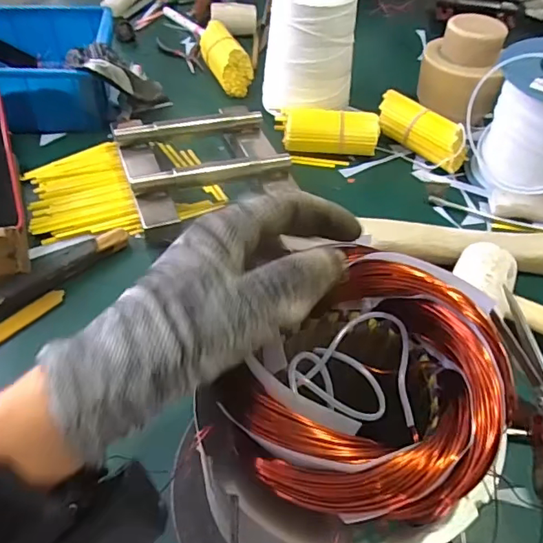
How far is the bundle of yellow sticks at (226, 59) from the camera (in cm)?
77.7
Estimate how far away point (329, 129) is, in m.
0.627
